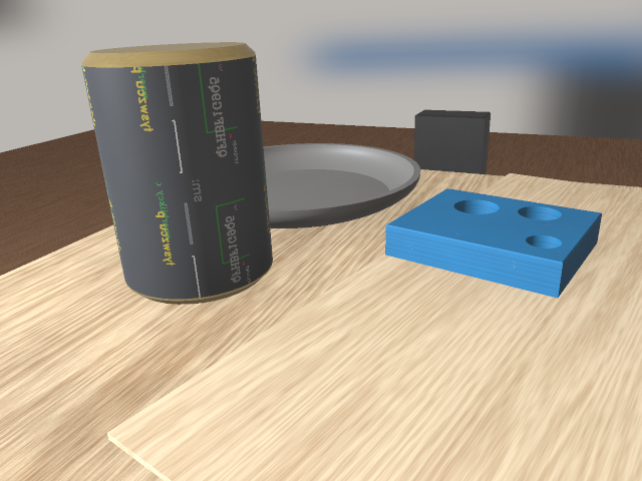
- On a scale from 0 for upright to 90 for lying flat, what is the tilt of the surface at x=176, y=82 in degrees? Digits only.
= 0
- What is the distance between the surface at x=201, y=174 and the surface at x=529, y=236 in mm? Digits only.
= 153
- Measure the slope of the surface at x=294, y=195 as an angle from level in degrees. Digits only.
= 0
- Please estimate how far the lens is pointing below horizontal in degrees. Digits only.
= 23
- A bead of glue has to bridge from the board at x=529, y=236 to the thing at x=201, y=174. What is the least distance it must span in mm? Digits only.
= 59
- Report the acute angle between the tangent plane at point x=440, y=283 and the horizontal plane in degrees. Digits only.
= 0
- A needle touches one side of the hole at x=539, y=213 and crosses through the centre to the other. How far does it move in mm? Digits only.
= 22
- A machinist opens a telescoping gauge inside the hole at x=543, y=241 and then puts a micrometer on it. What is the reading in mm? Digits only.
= 16
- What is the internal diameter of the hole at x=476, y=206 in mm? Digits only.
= 24
